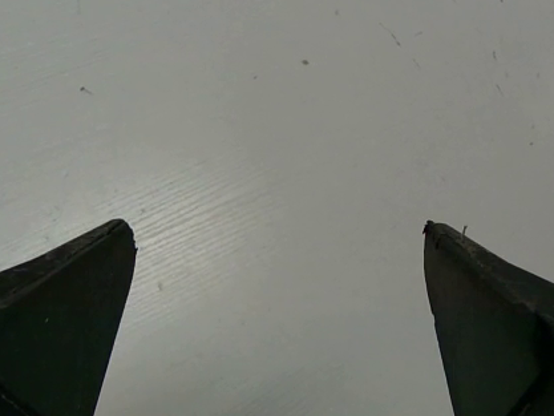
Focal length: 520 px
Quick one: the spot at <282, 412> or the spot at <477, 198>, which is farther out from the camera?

The spot at <477, 198>

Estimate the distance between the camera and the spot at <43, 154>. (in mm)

418 millimeters

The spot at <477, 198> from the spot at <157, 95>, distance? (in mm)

327 millimeters

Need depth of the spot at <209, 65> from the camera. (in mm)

476 millimeters

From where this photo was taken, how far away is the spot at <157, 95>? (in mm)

456 millimeters

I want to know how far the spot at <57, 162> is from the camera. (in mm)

420 millimeters

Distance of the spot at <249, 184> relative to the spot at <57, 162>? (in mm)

156 millimeters

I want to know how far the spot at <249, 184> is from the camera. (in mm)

458 millimeters

